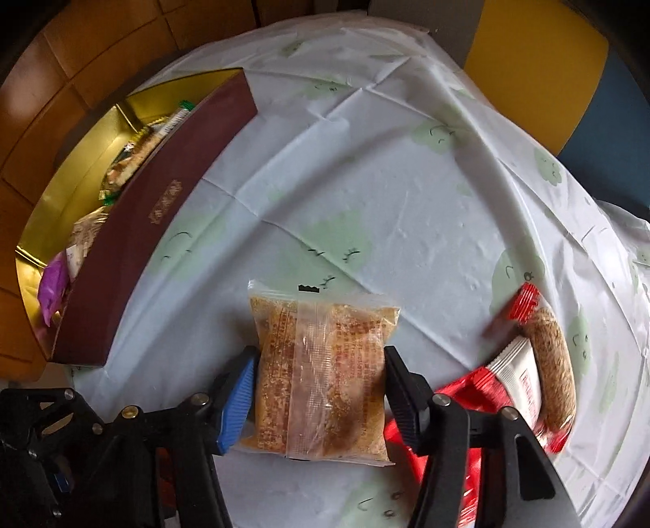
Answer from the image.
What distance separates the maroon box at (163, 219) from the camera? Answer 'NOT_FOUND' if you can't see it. Roughly 15.2 centimeters from the viewpoint.
